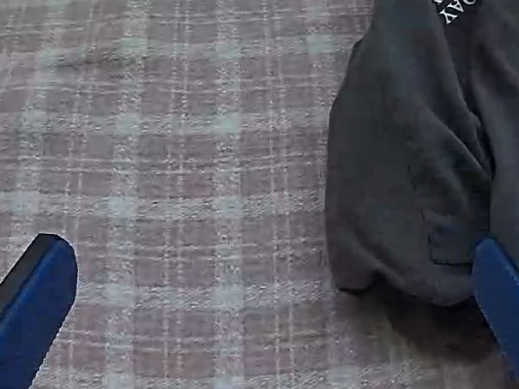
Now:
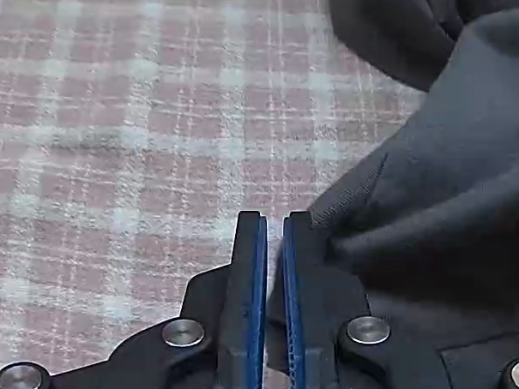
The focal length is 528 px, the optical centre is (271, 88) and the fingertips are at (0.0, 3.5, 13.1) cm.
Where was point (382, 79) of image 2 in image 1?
out of view
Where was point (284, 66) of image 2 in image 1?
out of view
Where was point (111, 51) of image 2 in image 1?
out of view
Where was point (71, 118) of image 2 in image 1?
[75, 39]
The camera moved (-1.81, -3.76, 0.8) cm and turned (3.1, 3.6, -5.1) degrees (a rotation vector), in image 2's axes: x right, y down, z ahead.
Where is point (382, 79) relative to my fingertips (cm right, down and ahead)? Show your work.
In image 1: out of view, so can't triangulate
Depth ~ 28.4 cm
Right of the camera = (x - centre x) * depth / focal length = (382 - 271) * 28.4 / 528 = 6.0 cm
Down from the camera = (y - centre y) * depth / focal length = (79 - 88) * 28.4 / 528 = -0.5 cm
Offset = (right, down, depth) - fingertips = (6.0, -0.5, 28.4) - (0.0, 3.5, 13.1) = (6.0, -4.0, 15.3) cm
Is that point where the fingertips would close? no
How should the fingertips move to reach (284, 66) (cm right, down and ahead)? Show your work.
In image 1: out of view, so can't triangulate
Depth ~ 28.1 cm
Right of the camera = (x - centre x) * depth / focal length = (284 - 271) * 28.1 / 528 = 0.7 cm
Down from the camera = (y - centre y) * depth / focal length = (66 - 88) * 28.1 / 528 = -1.2 cm
Offset = (right, down, depth) - fingertips = (0.7, -1.2, 28.1) - (0.0, 3.5, 13.1) = (0.7, -4.7, 15.0) cm
Is that point where the fingertips would close? no
